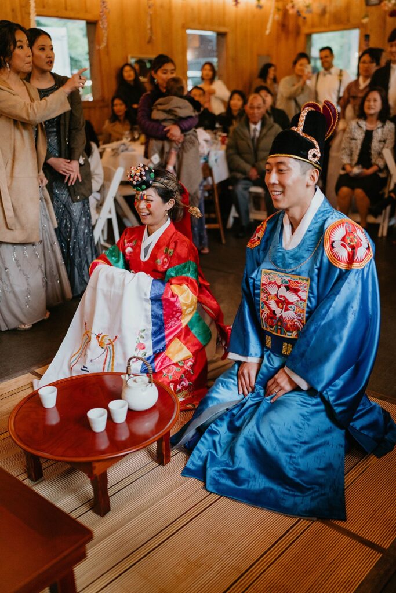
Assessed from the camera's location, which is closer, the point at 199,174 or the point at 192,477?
the point at 192,477

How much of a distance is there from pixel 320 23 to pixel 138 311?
7.54 metres

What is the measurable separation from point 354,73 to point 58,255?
632 cm

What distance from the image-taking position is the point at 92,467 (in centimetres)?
158

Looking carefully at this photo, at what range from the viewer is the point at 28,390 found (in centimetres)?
258

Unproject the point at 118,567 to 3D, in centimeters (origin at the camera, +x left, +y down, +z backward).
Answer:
(23, 77, -157)

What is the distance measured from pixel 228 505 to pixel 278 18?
8.42 m

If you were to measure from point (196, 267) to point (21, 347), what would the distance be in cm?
122

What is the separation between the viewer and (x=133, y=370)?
94.2 inches

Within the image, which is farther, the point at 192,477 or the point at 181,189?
the point at 181,189

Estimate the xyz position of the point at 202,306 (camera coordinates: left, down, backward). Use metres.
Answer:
(-0.02, 0.05, -2.54)

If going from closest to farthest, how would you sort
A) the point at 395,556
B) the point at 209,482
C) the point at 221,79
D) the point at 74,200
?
the point at 395,556 → the point at 209,482 → the point at 74,200 → the point at 221,79

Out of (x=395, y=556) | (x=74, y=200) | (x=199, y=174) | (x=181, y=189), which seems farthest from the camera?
(x=199, y=174)

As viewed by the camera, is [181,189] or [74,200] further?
[74,200]

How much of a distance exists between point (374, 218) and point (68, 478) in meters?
4.43

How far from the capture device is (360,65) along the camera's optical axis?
568 cm

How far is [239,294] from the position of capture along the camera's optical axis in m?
3.77

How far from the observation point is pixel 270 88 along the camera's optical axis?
300 inches

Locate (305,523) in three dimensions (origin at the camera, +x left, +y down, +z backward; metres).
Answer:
(-0.34, 0.71, -1.72)

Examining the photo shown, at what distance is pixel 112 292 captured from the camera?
7.76ft

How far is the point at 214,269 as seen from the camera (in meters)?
4.34

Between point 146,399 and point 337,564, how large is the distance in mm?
732

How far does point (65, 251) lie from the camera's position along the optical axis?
380 centimetres
